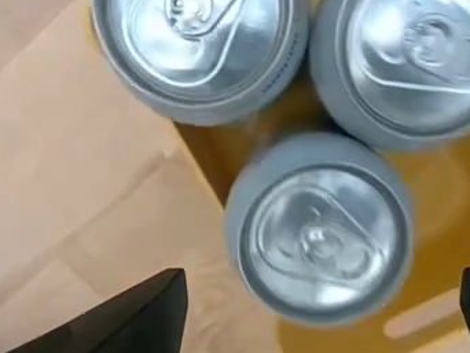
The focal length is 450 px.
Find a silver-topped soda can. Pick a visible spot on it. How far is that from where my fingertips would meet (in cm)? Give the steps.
Where the fingertips would meet: at (328, 292), depth ≈ 11.0 cm
Silver-topped soda can: at (202, 22), depth ≈ 12.2 cm
Forward = object depth - fingertip depth = 12.2 - 11.0 = 1.2 cm
Right of the fingertips ≈ -3.3 cm
Down from the fingertips ≈ -7.2 cm
Total distance = √(forward² + right² + down²) = √(1.2² + (-3.3)² + (-7.2)²) = 8.0 cm
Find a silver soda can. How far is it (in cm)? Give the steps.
Pixel: (318, 209)
Edges: (319, 132), (319, 324)
Apparent size = 324 - 132 = 192 px
Real size ≈ 6.2 cm
Distance from the camera = focal length × real size / apparent size = 450 × 6.2 / 192 = 14.5 cm
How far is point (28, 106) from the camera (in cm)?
24.4
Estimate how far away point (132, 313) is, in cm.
7.9
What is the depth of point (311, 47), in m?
0.138
